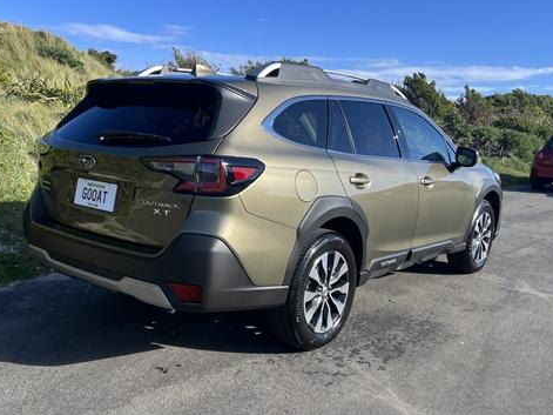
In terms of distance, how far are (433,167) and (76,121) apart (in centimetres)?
310

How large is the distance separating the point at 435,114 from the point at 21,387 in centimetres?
2580

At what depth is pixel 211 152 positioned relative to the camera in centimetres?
320

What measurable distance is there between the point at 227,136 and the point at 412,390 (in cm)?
188

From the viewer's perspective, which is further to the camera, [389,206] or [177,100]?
[389,206]

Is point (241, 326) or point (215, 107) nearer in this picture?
point (215, 107)

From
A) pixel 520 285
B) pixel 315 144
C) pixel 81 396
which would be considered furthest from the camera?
pixel 520 285

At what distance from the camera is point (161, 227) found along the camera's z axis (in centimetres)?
325

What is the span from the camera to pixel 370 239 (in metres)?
4.33

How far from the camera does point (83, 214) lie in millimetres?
3601

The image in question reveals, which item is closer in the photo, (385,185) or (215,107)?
(215,107)

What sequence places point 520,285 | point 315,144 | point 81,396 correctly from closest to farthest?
point 81,396 < point 315,144 < point 520,285

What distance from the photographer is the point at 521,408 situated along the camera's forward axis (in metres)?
3.38

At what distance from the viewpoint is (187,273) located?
3.16 m

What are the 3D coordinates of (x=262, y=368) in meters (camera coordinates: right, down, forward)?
(-0.09, 1.02, 3.64)

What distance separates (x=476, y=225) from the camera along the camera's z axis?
6.11 m

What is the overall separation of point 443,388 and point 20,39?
22.8 meters

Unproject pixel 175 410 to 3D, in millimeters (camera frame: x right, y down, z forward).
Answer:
(-544, 1094, 3059)

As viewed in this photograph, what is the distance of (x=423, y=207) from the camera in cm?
501

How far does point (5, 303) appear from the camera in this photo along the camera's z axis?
4.43 metres

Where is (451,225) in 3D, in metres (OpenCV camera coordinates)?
(1.67, 0.17, 5.60)

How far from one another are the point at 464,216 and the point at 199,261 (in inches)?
138

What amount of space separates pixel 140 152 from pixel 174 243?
58cm
